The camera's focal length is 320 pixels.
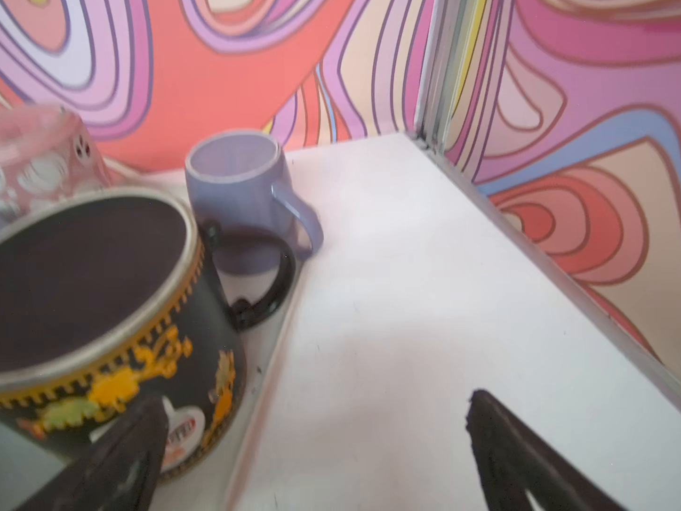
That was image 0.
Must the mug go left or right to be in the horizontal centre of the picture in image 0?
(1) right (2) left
(1)
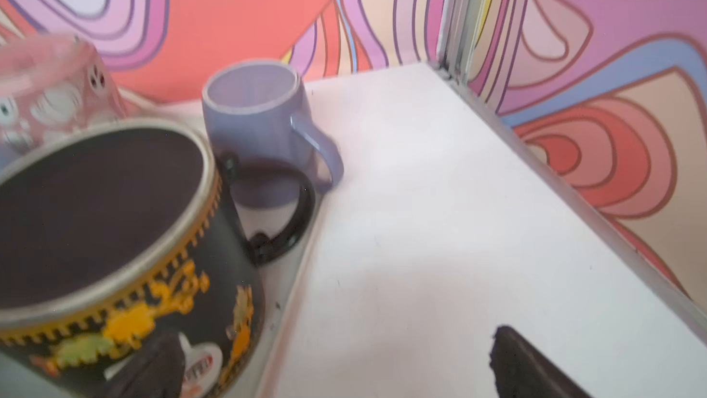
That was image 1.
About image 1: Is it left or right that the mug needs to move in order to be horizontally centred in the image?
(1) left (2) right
(2)
